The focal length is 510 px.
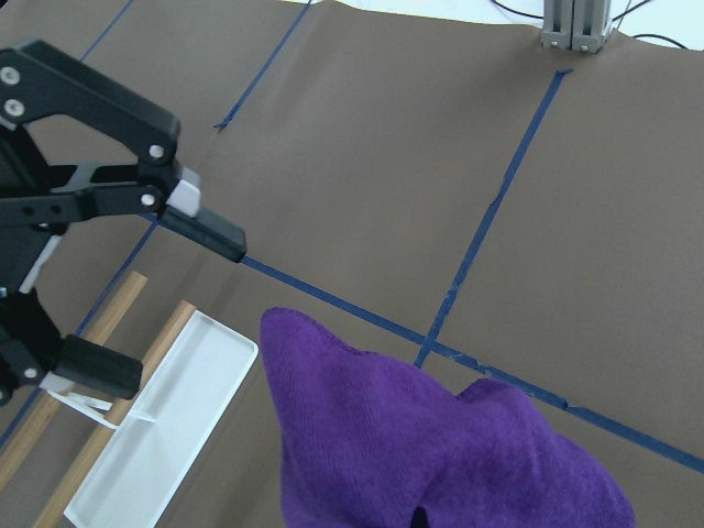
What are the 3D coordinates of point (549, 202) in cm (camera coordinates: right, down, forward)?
(19.4, -5.9, 50.5)

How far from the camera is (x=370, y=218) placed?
56.6 centimetres

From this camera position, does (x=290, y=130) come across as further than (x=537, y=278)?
Yes

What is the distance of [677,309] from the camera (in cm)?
42.6

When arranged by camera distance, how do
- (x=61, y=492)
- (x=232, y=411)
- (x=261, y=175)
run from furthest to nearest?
(x=261, y=175) > (x=232, y=411) > (x=61, y=492)

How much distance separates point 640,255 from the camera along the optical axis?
17.90 inches

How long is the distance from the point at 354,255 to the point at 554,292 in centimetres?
20.5

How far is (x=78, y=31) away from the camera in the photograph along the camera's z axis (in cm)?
96.9

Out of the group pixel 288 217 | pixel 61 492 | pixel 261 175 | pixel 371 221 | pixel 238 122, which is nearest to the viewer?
pixel 61 492

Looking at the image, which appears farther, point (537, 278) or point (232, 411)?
point (232, 411)

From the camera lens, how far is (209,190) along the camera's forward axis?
66.6 cm

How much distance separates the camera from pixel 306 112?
0.67 m

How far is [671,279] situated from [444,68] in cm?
35.6

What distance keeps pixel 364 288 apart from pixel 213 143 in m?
0.33

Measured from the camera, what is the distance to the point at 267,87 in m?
0.72

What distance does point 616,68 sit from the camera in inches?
21.57

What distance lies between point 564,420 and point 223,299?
0.37 meters

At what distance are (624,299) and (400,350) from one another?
202 millimetres

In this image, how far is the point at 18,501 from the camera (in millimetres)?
549

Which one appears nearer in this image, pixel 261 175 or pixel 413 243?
pixel 413 243

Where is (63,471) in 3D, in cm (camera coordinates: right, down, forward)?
(-31.4, 22.6, 54.8)

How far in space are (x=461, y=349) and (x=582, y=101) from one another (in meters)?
0.30

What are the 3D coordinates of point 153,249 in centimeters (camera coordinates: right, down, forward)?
(-25.7, -1.7, 65.3)
